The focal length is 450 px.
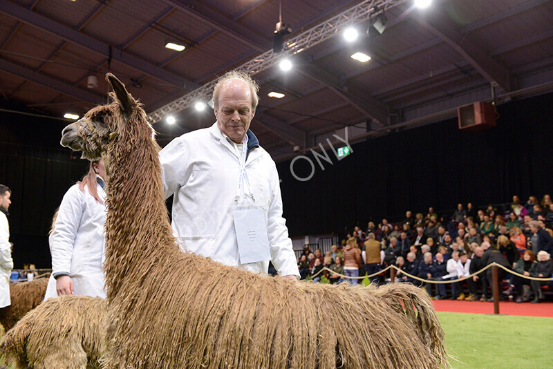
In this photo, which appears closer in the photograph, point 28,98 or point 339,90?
point 339,90

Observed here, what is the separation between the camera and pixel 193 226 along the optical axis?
2.09 m

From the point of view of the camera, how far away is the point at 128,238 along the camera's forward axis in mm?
1753

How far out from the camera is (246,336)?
5.12ft

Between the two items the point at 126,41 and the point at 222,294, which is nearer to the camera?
the point at 222,294

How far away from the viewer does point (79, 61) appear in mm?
16266

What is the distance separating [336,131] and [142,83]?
873 cm

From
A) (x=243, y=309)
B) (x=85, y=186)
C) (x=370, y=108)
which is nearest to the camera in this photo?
(x=243, y=309)

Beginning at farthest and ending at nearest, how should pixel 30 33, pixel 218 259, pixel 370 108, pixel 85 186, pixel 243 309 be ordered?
pixel 370 108 > pixel 30 33 > pixel 85 186 > pixel 218 259 > pixel 243 309

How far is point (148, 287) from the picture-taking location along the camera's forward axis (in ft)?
5.45

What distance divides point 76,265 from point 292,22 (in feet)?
37.7

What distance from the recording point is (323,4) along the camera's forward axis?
1227 cm

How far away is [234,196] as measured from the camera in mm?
2129

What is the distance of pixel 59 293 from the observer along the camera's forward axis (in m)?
3.07

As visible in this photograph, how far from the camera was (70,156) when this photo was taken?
22781 mm

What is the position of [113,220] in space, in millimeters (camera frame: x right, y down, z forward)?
(-641, 143, 1779)

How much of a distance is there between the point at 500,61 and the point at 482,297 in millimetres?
8162

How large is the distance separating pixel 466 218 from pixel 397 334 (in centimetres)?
1355

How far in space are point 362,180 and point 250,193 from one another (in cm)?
1779

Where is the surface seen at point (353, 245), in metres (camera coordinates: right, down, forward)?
(2.42, 1.92, 14.22)

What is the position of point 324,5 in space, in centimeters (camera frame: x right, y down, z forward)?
(131, -487, 1231)

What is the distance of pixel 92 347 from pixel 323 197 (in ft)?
61.5

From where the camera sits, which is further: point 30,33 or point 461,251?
point 30,33
